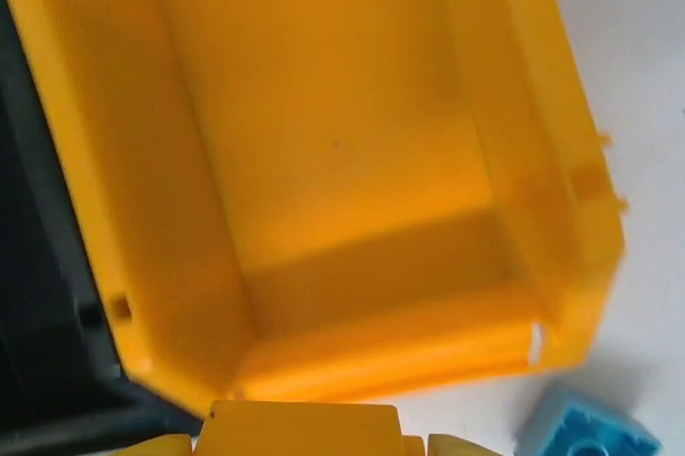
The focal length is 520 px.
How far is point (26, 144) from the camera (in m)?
0.132
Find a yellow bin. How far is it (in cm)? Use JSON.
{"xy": [336, 174], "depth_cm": 18.9}
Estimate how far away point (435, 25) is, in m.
0.174
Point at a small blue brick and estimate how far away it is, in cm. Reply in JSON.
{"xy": [578, 439], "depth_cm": 16.9}
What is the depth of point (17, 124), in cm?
13.1
